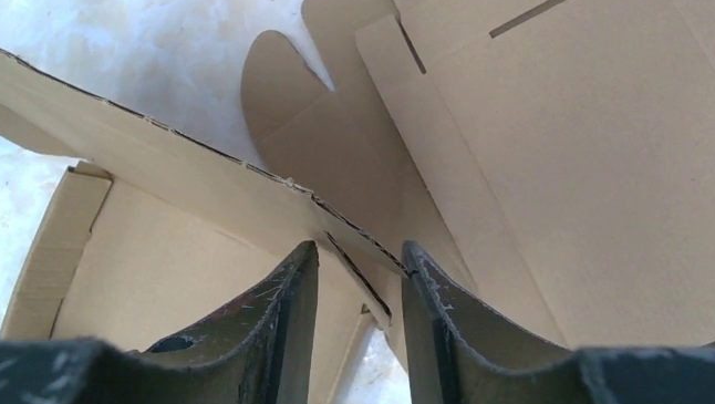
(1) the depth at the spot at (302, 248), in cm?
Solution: Looks like 13.4 cm.
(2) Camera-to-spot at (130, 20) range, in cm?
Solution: The depth is 32.5 cm.
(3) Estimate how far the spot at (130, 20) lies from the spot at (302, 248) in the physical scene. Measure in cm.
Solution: Roughly 27.3 cm.
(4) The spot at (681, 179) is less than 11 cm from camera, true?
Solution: no
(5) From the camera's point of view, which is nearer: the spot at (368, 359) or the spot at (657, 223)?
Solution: Looks like the spot at (657, 223).
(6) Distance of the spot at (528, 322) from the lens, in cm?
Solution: Its depth is about 25.3 cm.
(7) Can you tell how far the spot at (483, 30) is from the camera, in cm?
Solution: It's about 26.2 cm away.
